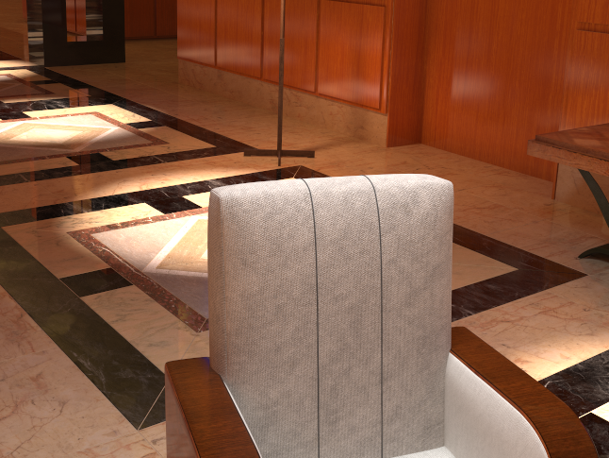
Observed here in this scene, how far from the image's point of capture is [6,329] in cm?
325

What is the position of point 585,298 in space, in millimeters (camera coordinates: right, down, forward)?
(1232, 303, 3676)

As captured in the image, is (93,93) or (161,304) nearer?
(161,304)

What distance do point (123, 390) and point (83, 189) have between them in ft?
7.81

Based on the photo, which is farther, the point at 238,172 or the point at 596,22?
the point at 238,172

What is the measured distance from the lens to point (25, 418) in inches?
106

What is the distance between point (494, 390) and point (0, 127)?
554 cm

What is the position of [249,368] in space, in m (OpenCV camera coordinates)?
(-0.11, 0.29, 1.77)

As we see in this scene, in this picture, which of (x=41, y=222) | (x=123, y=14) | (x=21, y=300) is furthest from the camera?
(x=123, y=14)

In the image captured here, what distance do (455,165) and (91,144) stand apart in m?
2.60

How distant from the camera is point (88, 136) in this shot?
627 cm

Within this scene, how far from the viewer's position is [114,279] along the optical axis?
373cm

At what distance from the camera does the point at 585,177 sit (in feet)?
12.9

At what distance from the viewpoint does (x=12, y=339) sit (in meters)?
3.17

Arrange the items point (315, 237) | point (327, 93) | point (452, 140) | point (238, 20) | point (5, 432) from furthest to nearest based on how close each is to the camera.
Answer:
1. point (238, 20)
2. point (327, 93)
3. point (452, 140)
4. point (5, 432)
5. point (315, 237)

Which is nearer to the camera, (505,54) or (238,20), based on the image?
(505,54)

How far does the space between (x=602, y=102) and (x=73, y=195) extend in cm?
307

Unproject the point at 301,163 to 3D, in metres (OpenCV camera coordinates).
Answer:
(-0.02, -0.45, 5.71)

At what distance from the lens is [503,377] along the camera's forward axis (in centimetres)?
179

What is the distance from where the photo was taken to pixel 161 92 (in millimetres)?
8139

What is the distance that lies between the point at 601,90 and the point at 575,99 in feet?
0.61

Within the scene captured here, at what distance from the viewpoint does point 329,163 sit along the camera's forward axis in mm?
5730

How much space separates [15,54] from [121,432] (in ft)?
28.6
